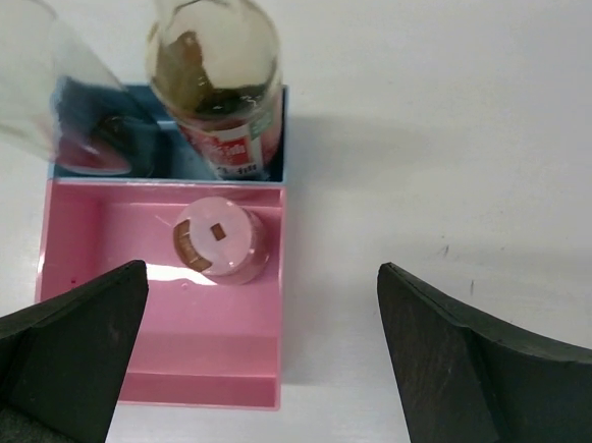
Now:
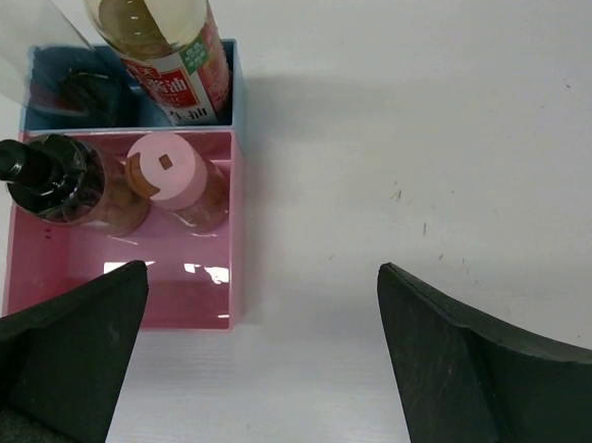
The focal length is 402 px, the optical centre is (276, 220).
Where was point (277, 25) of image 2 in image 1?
[321, 61]
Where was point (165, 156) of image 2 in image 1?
[217, 225]
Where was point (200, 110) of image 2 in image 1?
[250, 166]
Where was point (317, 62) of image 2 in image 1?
[362, 103]
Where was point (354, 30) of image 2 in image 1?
[402, 69]
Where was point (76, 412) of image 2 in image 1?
on the gripper
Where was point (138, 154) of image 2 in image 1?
[187, 221]
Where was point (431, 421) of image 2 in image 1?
on the gripper
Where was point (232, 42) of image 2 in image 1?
[284, 88]
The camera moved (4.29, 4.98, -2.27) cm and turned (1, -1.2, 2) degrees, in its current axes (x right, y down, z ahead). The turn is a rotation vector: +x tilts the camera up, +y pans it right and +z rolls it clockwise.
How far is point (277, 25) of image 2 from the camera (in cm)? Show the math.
Same point in image 1: (321, 61)
Lens distortion: small
Corrected for the turn = (321, 61) rotated by (-1, 1.2, -2) degrees = (324, 67)
Shift in x = 324 − 277 = 47 px
Pixels from centre = 324 − 276 = 48 px
Depth = (focal length × move right − pixels from centre × move ahead) / shift = (402 × 4.29 − 48 × (-2.27)) / 47 = (1724.58 − (-108.96)) / 47 = 1833.54 / 47 = 39.0 cm
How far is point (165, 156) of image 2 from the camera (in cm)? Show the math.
Same point in image 1: (217, 225)
Lens distortion: small
Corrected for the turn = (217, 225) rotated by (-1, 1.2, -2) degrees = (226, 234)
Shift in y = 234 − 156 = 78 px
Pixels from centre = 234 − 220 = 14 px
Depth = (focal length × move down − pixels from centre × move ahead) / shift = (402 × 4.98 − 14 × (-2.27)) / 78 = (2001.96 − (-31.78)) / 78 = 2033.74 / 78 = 26.1 cm
